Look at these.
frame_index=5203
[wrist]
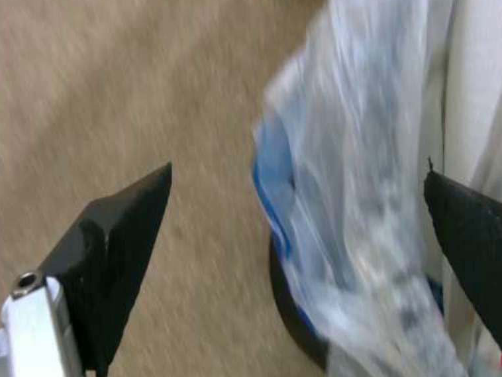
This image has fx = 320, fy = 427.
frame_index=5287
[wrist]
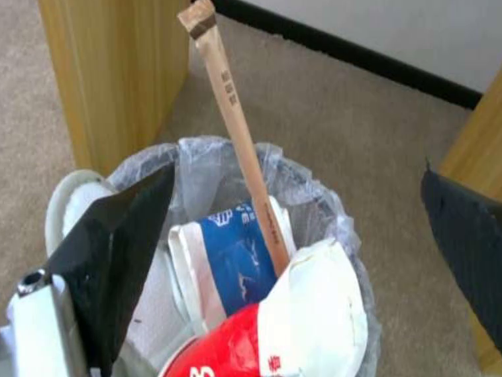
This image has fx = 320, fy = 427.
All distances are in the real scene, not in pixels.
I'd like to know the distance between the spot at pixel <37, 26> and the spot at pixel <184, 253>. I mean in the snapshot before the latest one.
23.7 cm
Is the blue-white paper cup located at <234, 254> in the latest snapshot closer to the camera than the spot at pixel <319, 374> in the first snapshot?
yes
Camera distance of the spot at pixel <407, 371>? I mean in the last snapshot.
50.4 cm
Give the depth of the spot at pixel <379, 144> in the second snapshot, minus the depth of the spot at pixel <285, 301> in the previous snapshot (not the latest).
42.6 cm
